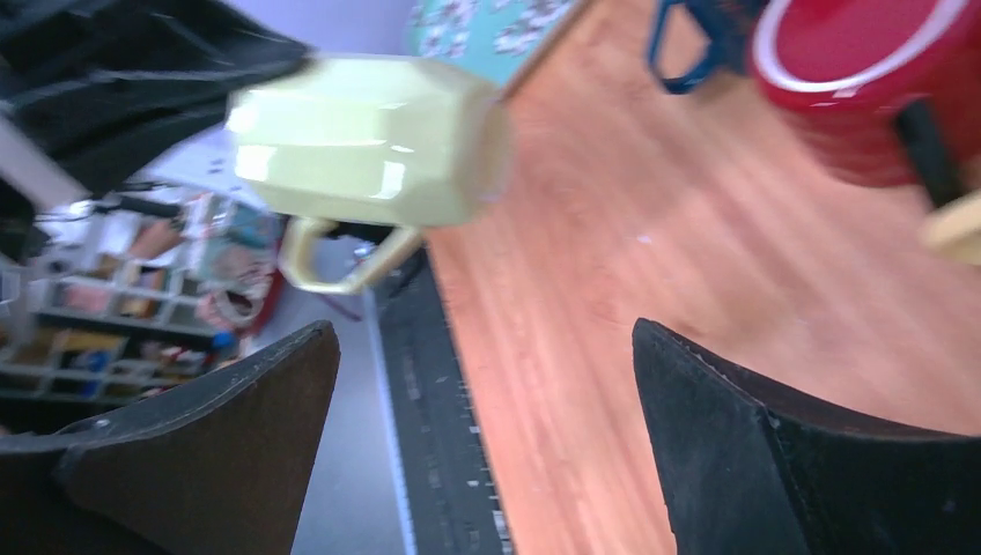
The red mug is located 7.4 inches from the end effector's fingertips.
